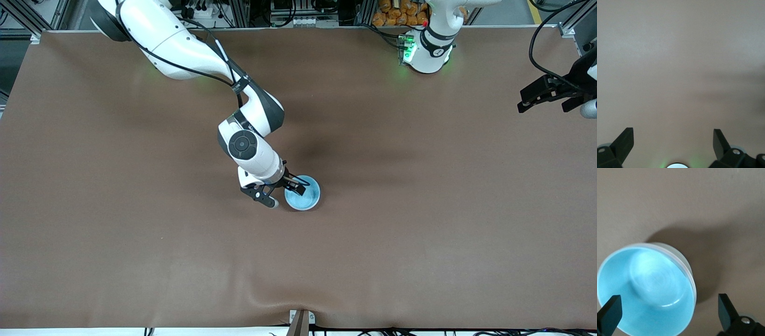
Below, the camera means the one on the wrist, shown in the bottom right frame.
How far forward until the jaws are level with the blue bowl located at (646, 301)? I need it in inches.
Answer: Looks like 2.4 inches.
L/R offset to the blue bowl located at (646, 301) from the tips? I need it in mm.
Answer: 37 millimetres to the left to line up with the blue bowl located at (646, 301).
